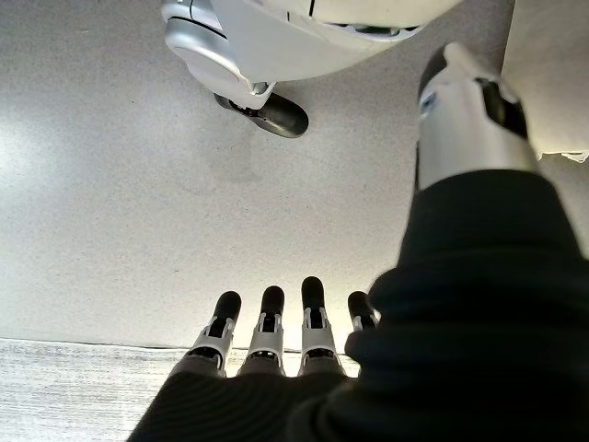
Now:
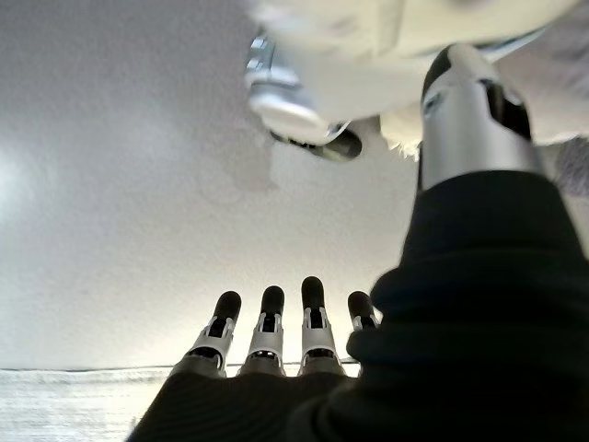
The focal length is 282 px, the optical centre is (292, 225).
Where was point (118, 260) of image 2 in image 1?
[214, 242]
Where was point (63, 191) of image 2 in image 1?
[172, 171]
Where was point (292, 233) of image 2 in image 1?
[384, 231]
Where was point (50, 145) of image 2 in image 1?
[167, 126]
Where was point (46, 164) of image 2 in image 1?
[160, 144]
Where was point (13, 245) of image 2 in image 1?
[113, 219]
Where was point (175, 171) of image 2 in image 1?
[283, 162]
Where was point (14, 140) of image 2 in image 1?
[131, 117]
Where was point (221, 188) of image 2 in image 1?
[324, 182]
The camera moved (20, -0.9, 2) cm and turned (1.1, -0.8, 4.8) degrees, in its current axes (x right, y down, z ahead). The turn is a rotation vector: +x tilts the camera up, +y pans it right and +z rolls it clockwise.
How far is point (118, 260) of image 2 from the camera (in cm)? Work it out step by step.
Same point in image 1: (214, 242)
Lens distortion: small
Corrected for the turn = (214, 242) rotated by (-1.1, 0.8, -4.8) degrees = (220, 254)
Disparity in x = 220 - 118 = 102 px
Pixels from centre = 220 - 292 = -72 px
Depth = (focal length * move right - pixels from centre * move ahead) / disparity = (282 * 20 - (-72) * 2) / 102 = (5640 - (-144)) / 102 = 5784 / 102 = 56.7 cm
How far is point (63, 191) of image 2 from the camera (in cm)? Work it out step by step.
Same point in image 1: (172, 171)
Lens distortion: small
Corrected for the turn = (172, 171) rotated by (-1.1, 0.8, -4.8) degrees = (173, 187)
Disparity in x = 173 - 63 = 110 px
Pixels from centre = 173 - 292 = -119 px
Depth = (focal length * move right - pixels from centre * move ahead) / disparity = (282 * 20 - (-119) * 2) / 110 = (5640 - (-238)) / 110 = 5878 / 110 = 53.4 cm
